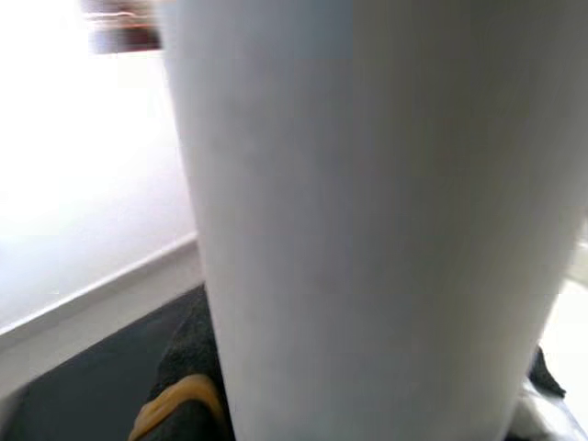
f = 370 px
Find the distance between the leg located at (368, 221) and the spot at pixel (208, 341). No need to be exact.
4 centimeters.
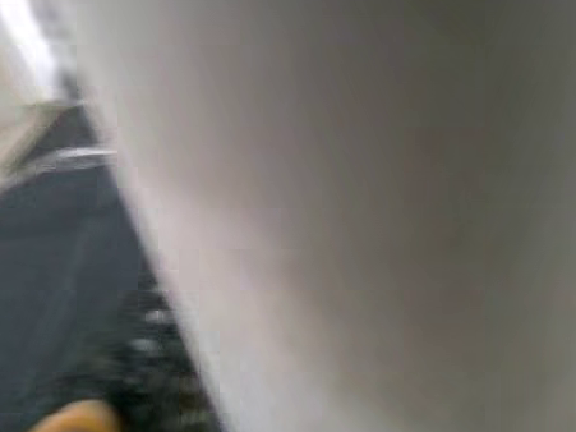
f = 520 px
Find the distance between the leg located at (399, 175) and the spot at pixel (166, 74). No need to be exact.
2 centimeters.
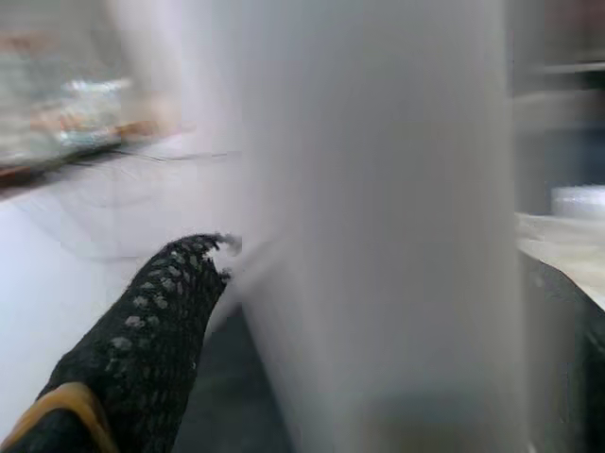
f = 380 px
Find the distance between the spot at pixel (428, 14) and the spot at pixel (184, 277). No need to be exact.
7 centimeters.
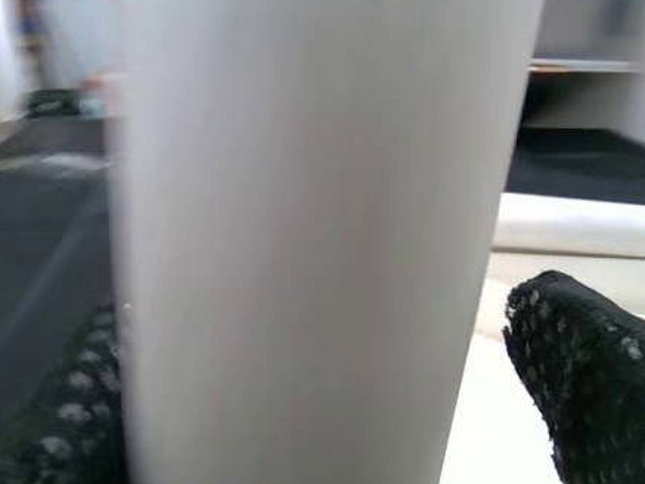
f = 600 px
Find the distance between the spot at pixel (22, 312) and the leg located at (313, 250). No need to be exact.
33 centimeters.
